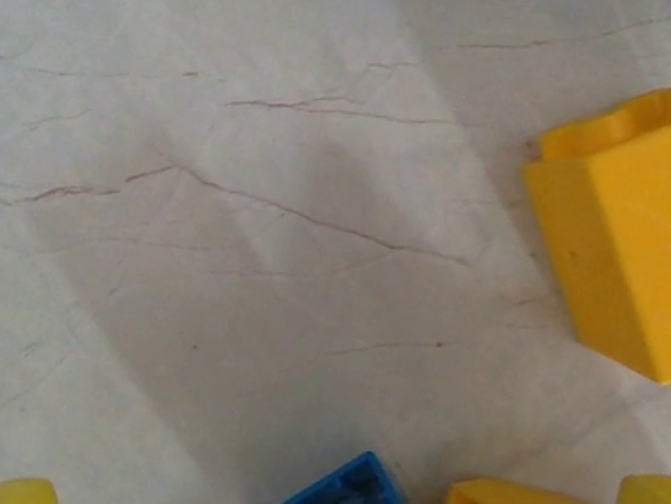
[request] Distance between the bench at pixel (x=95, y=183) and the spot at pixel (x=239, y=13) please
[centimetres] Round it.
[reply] It's about 4 cm.
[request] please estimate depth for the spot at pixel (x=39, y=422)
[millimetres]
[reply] Maybe 134 mm.
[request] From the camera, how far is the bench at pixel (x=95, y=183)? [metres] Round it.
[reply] Estimated at 0.13 m.
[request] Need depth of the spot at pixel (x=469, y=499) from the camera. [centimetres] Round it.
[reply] The spot at pixel (x=469, y=499) sits about 13 cm away.
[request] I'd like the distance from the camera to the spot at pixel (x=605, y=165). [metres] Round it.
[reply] 0.11 m, roughly.
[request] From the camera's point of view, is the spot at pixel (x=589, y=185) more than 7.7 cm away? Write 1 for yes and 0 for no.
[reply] 1
